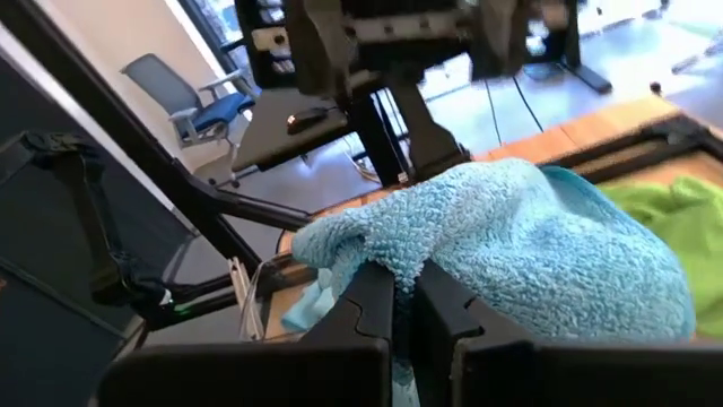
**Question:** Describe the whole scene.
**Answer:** A dark gripper is holding a fluffy light blue cloth above a wooden surface, with a bright green cloth lying off to the right. Black frames and robot-like equipment surround the work area. Behind it is a bright room with a grey floor, an office chair with a blue seat, and windows.

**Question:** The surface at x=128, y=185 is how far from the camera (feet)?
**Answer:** 8.0 ft

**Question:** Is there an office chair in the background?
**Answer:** Yes, there is.

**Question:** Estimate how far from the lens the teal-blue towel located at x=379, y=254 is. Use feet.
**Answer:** 0.3 ft

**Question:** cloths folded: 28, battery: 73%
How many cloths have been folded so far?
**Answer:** 28 cloths have been folded so far.

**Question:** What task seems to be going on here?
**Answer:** The gripper seems to be picking up or handling a cloth, perhaps to fold or move it.

